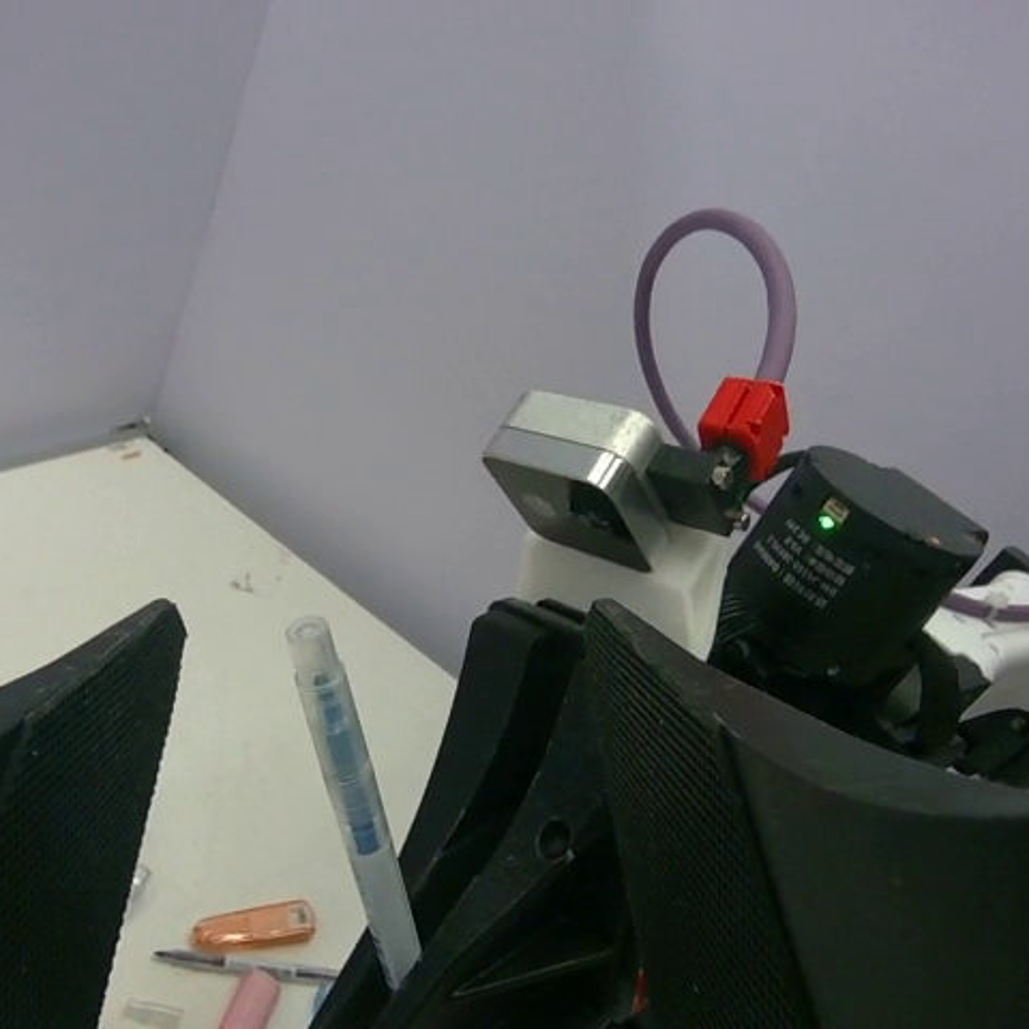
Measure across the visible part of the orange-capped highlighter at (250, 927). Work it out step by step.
Physical span ≈ 8.4 cm
Endpoints: (191, 937), (314, 918)
Span in pixels = sqrt((314 - 191)^2 + (937 - 918)^2) = 124 px
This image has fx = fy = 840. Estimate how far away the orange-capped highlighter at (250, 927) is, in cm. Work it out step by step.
Depth = focal length * physical span / span in pixels = 840 * 8.4 / 124 = 56.9 cm
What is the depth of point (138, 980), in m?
0.517
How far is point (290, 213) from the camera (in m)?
0.901
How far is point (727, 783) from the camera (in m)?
0.084
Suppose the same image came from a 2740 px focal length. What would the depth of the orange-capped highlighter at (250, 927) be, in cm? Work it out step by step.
Depth = focal length * physical span / span in pixels = 2740 * 8.4 / 124 = 185.6 cm
